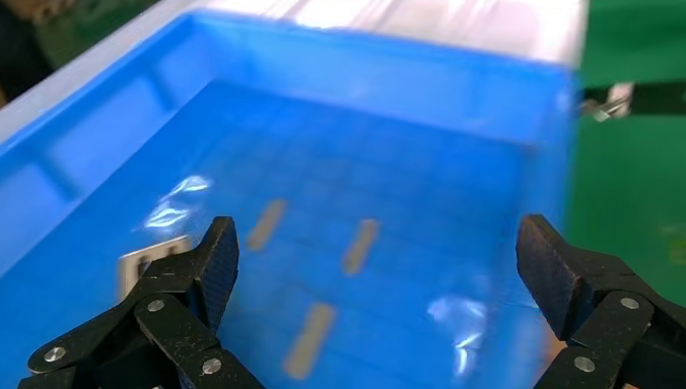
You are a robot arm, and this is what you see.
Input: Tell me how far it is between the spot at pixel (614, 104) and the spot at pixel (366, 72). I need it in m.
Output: I get 0.592 meters.
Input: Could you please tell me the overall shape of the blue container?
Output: Rectangular, with raised sides
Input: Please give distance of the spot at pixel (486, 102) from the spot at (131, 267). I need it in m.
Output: I get 0.266 meters.
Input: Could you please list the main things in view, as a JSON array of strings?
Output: ["blue bin", "two black gripper fingers", "three narrow greyish-brown strips", "pale flat item with a dark opening", "shiny clear plastic-looking items", "green surface", "metallic fitting"]
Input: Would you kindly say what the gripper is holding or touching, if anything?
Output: Nothing visible between its fingers
